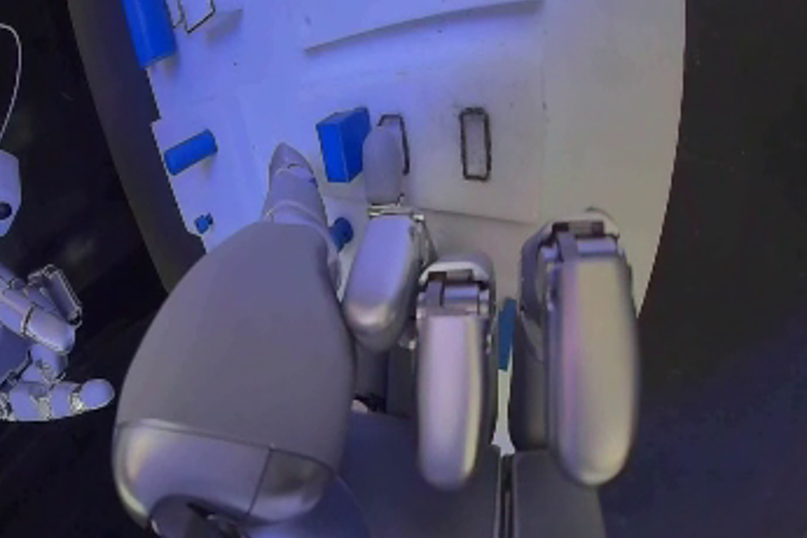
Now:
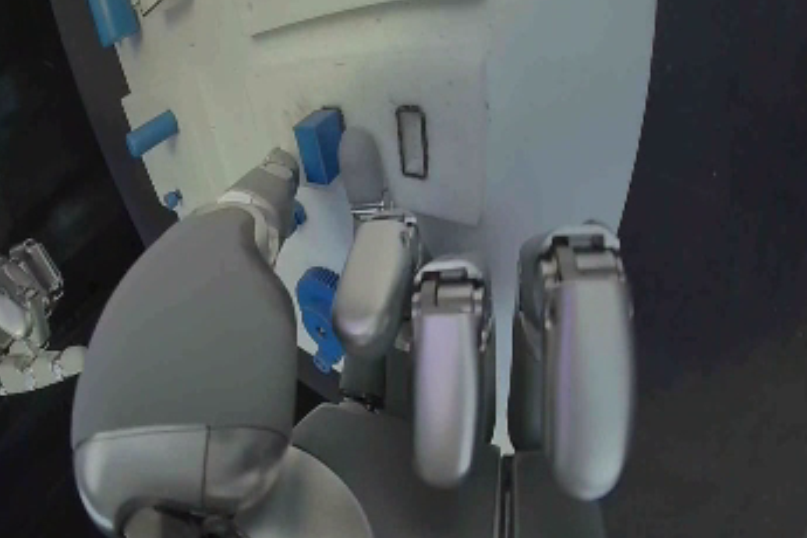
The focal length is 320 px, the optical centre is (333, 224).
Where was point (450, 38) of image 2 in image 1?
[510, 46]
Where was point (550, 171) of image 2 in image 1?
[602, 165]
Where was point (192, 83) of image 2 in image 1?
[235, 102]
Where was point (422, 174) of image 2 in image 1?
[484, 175]
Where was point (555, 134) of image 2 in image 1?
[606, 129]
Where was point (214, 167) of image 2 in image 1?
[252, 187]
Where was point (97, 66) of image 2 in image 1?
[123, 94]
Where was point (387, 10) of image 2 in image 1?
[449, 21]
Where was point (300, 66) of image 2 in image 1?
[360, 77]
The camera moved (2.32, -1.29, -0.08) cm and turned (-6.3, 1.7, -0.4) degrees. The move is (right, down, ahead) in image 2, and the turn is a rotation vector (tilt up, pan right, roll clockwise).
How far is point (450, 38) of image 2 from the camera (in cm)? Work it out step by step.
Match in image 1: (510, 46)
Lens distortion: too large to triangulate
Depth by eye ~ 9.6 cm
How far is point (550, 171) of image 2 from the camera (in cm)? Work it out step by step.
Match in image 1: (602, 165)
Lens distortion: too large to triangulate
Depth by eye ~ 9.5 cm
